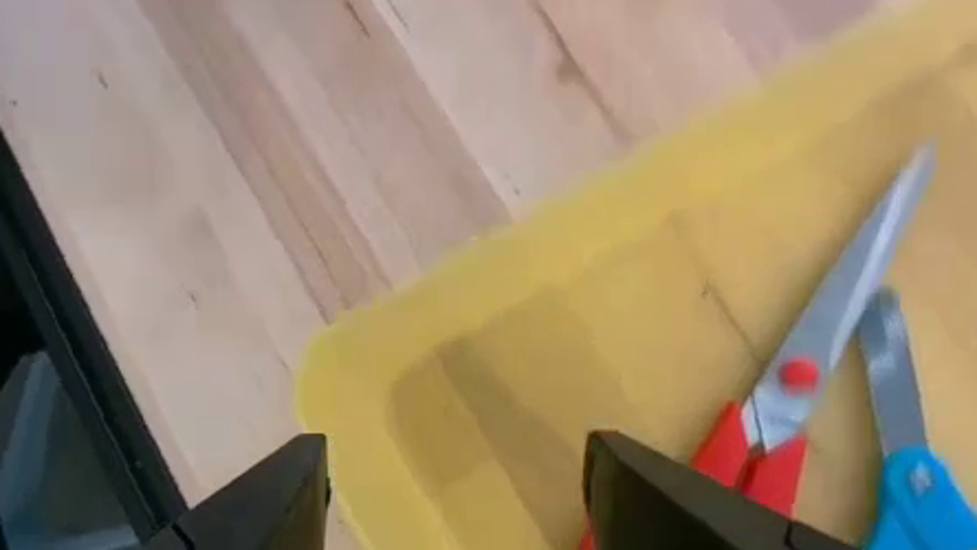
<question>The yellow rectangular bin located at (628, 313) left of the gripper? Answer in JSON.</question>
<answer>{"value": false}</answer>
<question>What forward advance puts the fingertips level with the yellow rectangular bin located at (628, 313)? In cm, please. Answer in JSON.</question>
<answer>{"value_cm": 11.5}</answer>
